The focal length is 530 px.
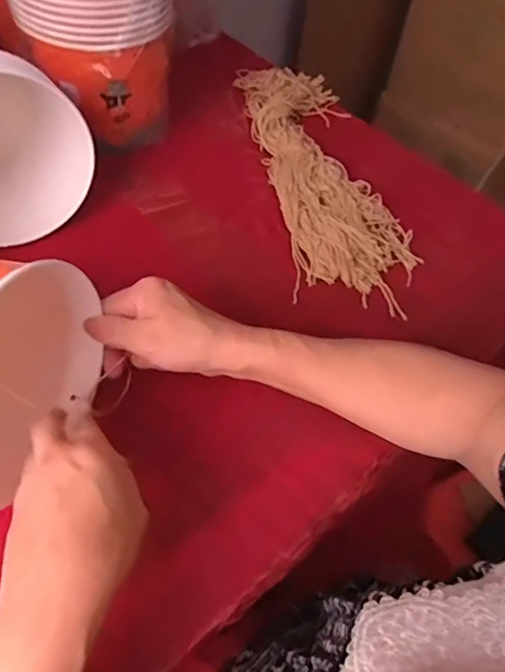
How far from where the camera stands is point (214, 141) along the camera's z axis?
2.214ft

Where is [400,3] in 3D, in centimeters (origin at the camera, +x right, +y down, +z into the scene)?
(35.1, -79.1, 125.7)

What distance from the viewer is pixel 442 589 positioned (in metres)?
0.30

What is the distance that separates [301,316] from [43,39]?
0.38 m

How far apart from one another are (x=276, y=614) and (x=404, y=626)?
305 millimetres

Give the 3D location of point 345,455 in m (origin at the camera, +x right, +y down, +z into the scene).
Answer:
(0.076, 0.098, 0.430)

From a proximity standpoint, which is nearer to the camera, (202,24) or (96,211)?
(96,211)

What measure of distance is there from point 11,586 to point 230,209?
0.43m

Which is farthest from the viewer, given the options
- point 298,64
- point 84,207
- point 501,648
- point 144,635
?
point 298,64

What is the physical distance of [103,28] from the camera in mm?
510

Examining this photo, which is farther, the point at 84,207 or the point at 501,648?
the point at 84,207

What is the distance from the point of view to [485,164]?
5.032 ft

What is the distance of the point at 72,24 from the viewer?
1.689ft

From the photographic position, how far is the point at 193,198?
0.60 meters

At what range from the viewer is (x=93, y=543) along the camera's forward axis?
0.868 feet

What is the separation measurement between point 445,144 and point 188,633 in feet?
4.90

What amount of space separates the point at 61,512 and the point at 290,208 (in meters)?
0.41

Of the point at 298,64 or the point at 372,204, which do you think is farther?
the point at 298,64

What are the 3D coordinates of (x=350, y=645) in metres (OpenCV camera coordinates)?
(0.057, 0.180, 0.308)

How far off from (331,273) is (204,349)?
0.20 m

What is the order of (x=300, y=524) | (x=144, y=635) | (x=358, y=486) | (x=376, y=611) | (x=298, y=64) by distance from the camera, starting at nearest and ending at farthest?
1. (x=376, y=611)
2. (x=144, y=635)
3. (x=300, y=524)
4. (x=358, y=486)
5. (x=298, y=64)

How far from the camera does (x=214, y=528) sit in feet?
1.24

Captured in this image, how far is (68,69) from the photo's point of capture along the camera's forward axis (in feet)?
1.81
